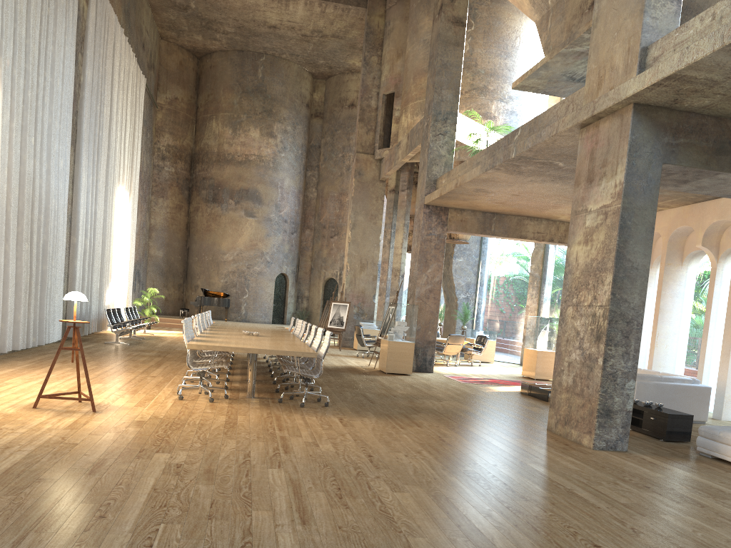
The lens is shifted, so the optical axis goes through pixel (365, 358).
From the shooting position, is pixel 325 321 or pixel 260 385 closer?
pixel 260 385

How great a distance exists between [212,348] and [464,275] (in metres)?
14.9

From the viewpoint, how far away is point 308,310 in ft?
96.4

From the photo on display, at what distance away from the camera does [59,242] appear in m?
13.4

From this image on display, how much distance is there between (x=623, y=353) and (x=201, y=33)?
77.4 feet

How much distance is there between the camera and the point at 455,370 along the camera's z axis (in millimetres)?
15960

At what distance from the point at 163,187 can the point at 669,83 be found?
23.6 metres

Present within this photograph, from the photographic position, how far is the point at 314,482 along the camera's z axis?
485 centimetres

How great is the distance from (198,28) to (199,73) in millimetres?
3199

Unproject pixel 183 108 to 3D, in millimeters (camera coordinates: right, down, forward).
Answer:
(-7730, -10671, 26691)

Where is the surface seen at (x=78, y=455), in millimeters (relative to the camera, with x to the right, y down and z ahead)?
(-2307, 777, 5037)

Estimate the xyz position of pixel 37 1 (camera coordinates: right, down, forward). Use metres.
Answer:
(-5.82, -6.33, 11.13)

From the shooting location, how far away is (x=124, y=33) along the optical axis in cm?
1894

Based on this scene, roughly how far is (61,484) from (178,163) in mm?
24998

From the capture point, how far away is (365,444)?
6.39m

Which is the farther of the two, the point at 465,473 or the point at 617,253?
the point at 617,253

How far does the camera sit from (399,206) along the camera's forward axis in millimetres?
20500

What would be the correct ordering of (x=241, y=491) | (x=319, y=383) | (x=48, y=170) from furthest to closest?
(x=48, y=170) > (x=319, y=383) > (x=241, y=491)

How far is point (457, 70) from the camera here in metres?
14.2

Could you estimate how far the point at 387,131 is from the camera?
72.7 ft

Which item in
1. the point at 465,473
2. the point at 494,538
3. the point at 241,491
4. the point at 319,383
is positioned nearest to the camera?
the point at 494,538

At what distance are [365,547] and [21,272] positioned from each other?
10036mm

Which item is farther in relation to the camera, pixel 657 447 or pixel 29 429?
pixel 657 447
